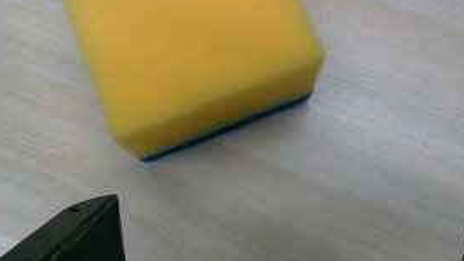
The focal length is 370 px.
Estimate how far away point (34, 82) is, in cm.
14.5
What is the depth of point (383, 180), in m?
0.140
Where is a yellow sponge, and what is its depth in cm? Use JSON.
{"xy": [202, 53], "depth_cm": 11.2}
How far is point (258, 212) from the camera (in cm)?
13.8
